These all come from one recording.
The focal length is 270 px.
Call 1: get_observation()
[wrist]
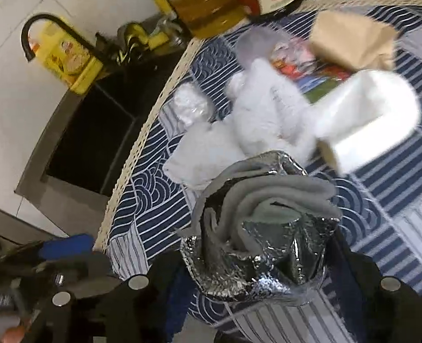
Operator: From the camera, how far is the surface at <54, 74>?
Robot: Around 681 mm.
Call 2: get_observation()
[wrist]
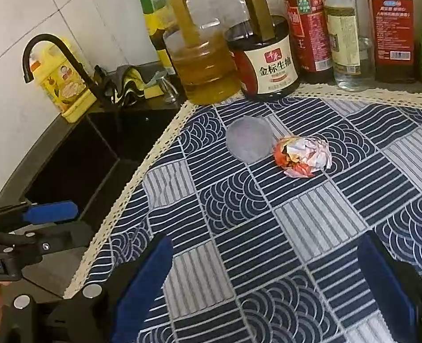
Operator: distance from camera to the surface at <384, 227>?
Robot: It's roughly 220 mm from the lens.
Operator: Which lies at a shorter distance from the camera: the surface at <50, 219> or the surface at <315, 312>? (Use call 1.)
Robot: The surface at <315, 312>, by the look of it.
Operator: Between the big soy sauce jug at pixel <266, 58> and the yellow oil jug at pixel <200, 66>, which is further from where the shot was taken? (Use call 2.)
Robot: The yellow oil jug lies farther out.
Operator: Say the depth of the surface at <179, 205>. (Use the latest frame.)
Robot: Roughly 351 mm from the viewpoint.
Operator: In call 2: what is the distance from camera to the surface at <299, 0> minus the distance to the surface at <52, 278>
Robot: Something like -67 mm.
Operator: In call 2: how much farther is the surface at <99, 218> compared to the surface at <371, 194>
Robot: Roughly 461 mm.
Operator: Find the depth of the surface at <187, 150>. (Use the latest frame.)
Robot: Somewhere near 413 mm.
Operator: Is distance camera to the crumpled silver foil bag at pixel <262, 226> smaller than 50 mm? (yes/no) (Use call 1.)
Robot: no
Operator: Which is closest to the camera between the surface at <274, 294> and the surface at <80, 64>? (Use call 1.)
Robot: Looks like the surface at <274, 294>.
